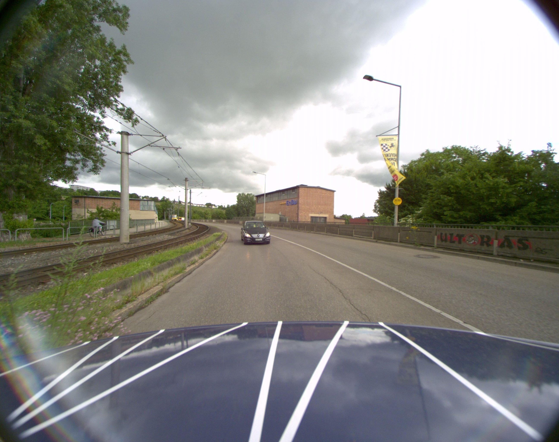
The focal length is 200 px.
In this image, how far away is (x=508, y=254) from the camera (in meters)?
6.39

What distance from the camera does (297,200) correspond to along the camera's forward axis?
142 feet

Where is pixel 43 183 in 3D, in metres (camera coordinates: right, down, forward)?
(-15.54, -2.60, 12.87)

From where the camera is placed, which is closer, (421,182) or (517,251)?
(517,251)

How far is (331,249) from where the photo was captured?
36.4ft

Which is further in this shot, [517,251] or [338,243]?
[338,243]

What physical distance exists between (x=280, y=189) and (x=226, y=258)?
50337 millimetres

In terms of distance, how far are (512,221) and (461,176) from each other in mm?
4357

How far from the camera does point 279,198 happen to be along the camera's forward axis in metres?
49.9

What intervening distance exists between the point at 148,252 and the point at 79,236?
12684mm

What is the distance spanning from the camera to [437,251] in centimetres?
838

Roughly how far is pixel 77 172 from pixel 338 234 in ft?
68.7

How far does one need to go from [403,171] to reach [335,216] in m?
25.9

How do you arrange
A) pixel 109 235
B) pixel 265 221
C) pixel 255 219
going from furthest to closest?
1. pixel 255 219
2. pixel 265 221
3. pixel 109 235

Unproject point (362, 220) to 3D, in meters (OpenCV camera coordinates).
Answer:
(14.93, -0.48, 35.91)

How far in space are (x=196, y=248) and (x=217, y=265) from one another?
2537 millimetres

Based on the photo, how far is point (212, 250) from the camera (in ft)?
30.8

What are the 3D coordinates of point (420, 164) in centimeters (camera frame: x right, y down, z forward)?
(1651, -684, 2314)

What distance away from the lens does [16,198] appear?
1261cm

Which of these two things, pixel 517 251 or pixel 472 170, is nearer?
pixel 517 251

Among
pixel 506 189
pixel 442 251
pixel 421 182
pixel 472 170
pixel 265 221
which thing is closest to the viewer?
pixel 442 251

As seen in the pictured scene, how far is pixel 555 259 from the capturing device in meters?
5.42

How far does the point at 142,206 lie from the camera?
44.1 m
